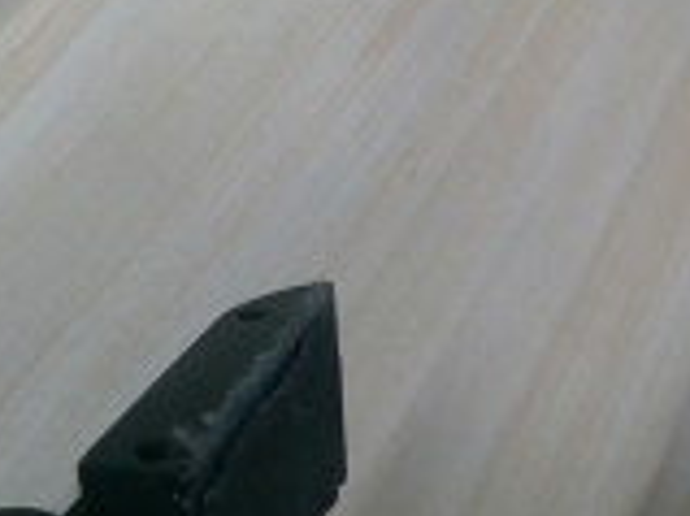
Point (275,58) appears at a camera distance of 6 inches.
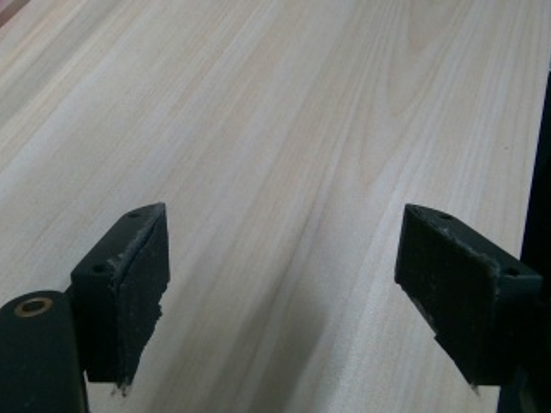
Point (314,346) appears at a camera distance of 5 inches.
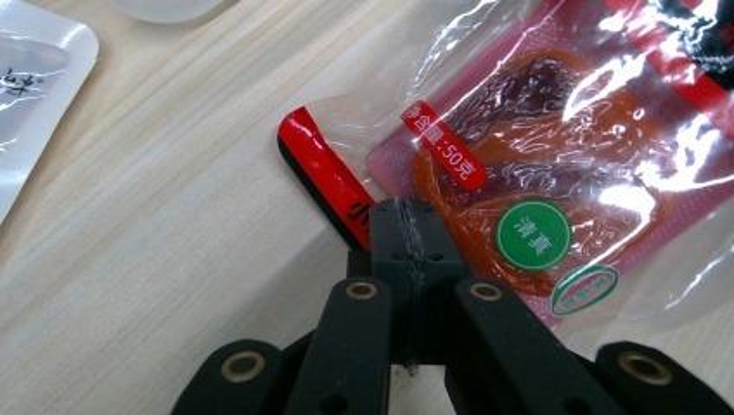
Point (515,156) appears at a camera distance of 4 inches.
